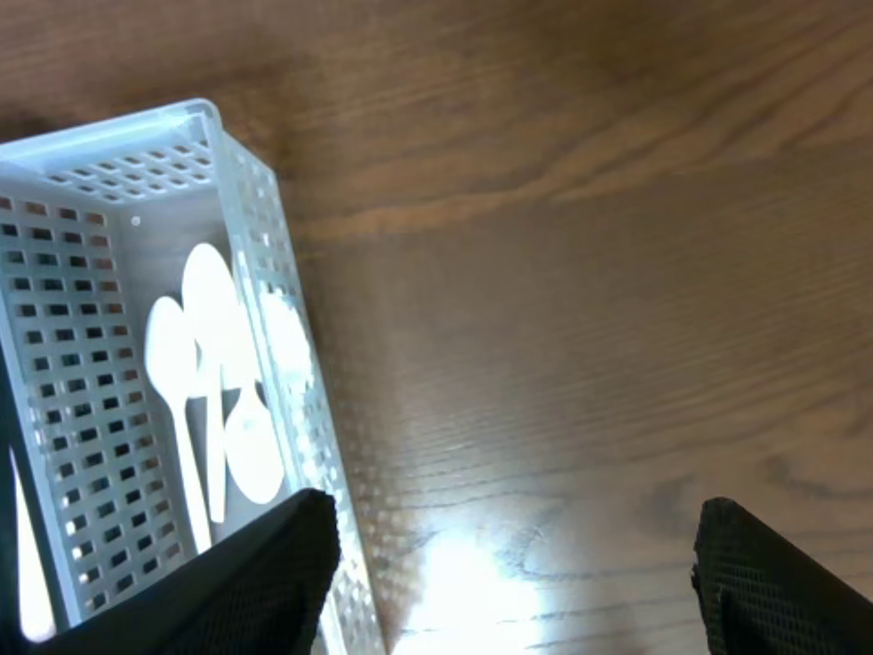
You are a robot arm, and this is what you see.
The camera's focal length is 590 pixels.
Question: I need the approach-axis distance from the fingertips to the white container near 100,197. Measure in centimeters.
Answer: 26.4 centimeters

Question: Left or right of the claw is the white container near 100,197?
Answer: left

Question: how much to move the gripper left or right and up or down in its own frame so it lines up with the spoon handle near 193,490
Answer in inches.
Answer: left by 7.7 inches, down by 6.7 inches

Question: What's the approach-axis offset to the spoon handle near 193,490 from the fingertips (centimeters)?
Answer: 21.1 centimeters

